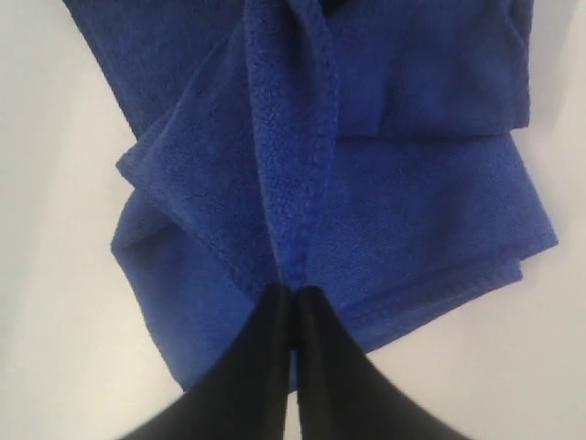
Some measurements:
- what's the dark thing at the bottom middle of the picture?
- it's the gripper, with its dark fingers pointing into the scene.
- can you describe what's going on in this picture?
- a crumpled blue cloth is lying on a pale, plain surface, seen from above. the dark gripper reaches in from the bottom, and a fold of the cloth runs down to its tip.
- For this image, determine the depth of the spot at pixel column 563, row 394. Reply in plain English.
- It's about 7.2 inches away.
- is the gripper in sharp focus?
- no, it looks blurry
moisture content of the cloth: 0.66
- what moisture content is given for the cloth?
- 0.66
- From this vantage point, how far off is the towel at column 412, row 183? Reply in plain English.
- Depth: 7.2 inches.
